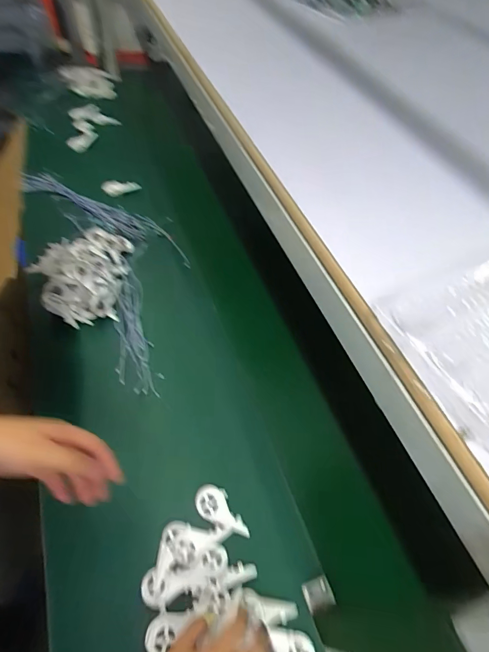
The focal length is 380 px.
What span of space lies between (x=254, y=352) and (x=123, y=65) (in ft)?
4.50

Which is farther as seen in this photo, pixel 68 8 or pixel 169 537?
pixel 68 8

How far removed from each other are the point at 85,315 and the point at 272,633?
25.29 inches

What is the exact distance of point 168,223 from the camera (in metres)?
1.02

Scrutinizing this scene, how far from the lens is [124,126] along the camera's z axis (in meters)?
1.24

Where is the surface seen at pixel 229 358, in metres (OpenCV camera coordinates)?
(-0.036, 0.076, 0.897)

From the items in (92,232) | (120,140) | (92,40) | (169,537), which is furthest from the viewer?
(92,40)

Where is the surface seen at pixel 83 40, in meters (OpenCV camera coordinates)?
(-0.585, -1.035, 1.393)

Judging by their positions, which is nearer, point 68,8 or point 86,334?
point 86,334

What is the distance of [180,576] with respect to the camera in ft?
1.80

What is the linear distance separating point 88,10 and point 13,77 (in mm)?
366

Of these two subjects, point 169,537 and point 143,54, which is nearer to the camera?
point 169,537

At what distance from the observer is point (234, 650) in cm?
41.1

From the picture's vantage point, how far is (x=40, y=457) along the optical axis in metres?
0.37

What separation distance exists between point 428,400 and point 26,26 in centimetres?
176.7

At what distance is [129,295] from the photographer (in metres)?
0.85

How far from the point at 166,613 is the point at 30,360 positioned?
22.21 inches

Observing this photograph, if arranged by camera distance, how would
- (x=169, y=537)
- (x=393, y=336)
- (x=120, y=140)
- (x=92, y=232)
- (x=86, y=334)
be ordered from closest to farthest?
(x=393, y=336) < (x=169, y=537) < (x=86, y=334) < (x=92, y=232) < (x=120, y=140)

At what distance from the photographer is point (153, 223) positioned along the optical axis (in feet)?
3.23

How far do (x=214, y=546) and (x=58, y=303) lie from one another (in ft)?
1.78

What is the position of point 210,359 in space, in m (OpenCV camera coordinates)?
(-0.079, 0.078, 0.907)

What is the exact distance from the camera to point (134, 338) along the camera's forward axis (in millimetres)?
800

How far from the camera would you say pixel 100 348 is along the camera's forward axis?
0.83 meters
